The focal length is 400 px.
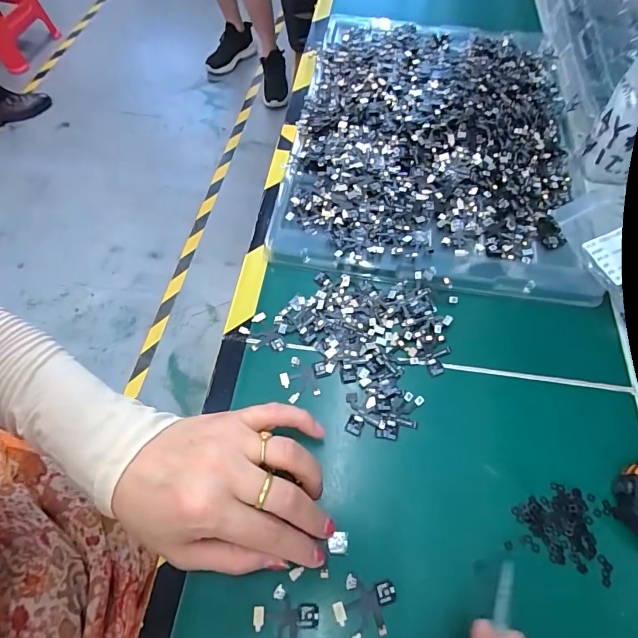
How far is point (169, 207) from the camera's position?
144.7cm

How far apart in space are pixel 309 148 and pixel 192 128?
61.85 inches

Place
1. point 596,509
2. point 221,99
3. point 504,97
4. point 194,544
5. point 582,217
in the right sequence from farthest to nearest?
point 221,99 → point 504,97 → point 582,217 → point 596,509 → point 194,544

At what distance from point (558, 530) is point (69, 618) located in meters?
0.374

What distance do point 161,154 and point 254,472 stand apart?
1749mm

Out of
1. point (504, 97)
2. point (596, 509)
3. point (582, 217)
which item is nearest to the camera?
point (596, 509)

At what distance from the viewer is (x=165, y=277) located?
1.257m

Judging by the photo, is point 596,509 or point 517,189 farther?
point 517,189

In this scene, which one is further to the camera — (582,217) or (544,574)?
(582,217)

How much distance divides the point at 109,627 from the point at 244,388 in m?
0.264

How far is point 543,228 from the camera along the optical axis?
342 millimetres

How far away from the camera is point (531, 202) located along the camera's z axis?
0.344 metres

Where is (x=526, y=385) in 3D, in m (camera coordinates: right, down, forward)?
(0.149, 0.048, 0.282)

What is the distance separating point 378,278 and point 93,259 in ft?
4.073

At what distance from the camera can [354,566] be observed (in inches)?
9.19

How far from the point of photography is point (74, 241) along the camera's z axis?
132.9cm

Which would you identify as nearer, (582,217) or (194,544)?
(194,544)

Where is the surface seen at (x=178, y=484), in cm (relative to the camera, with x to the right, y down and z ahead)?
(-7.3, 8.6, 20.9)

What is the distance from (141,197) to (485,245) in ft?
4.706

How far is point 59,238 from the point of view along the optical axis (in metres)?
1.339

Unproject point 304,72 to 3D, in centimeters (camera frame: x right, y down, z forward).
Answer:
(-1.6, -28.8, 45.7)

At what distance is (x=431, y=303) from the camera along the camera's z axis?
1.023ft

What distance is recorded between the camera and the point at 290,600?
22.5 centimetres
